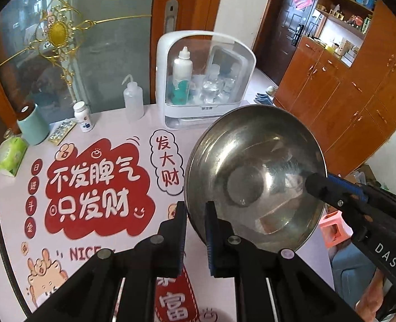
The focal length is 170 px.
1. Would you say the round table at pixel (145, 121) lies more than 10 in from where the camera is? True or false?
True
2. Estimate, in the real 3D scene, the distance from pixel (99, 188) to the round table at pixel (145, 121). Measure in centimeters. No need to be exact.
Around 26 cm
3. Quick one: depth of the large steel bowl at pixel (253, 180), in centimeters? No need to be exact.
Around 15 cm
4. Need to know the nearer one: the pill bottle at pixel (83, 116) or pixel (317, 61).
The pill bottle at pixel (83, 116)
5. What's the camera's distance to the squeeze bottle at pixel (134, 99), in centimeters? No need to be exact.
Around 48 cm
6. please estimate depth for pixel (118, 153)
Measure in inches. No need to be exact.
Around 18 in
